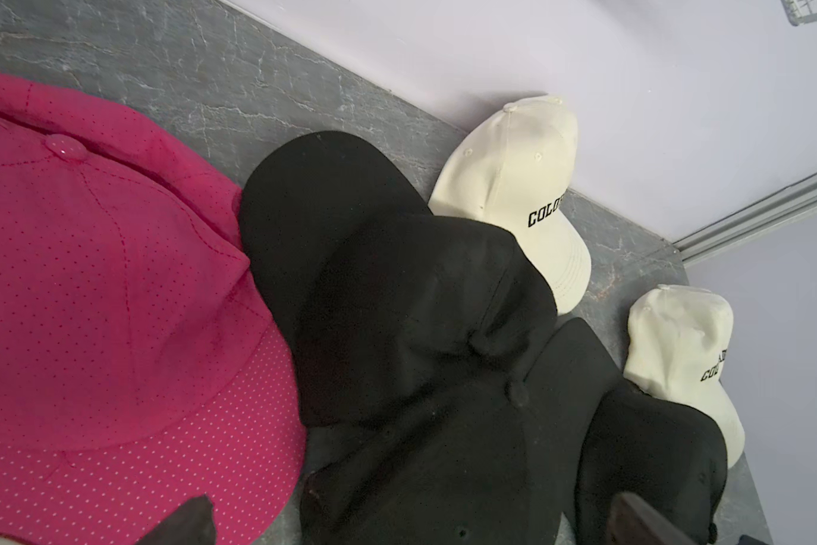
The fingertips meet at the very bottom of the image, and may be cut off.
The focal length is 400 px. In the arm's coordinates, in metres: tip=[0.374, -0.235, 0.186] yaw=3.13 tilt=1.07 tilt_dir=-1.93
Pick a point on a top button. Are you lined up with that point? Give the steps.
Top button: pixel (61, 144)
Where the gripper would land if lowered straight down: (243, 521)
Offset right in the image ≈ -0.122 m
Offset up in the image ≈ 0.148 m
Image right, in the arm's axes = (cos(yaw), sin(yaw)) = (cos(3.13), sin(3.13)) = (-1.000, 0.012)
Image up, in the arm's axes = (-sin(yaw), cos(yaw)) = (-0.012, -1.000)
Move = offset right × image right + offset up × image up = -0.122 × (-1.000, 0.012) + 0.148 × (-0.012, -1.000) = (0.120, -0.149) m
Target = tip + move = (0.374, -0.235) + (0.120, -0.149) = (0.494, -0.384) m
Distance to move = √(0.120² + (-0.149)²) = 0.191 m
Lined up (within 0.02 m)? 0.191 ≥ 0.02, so no
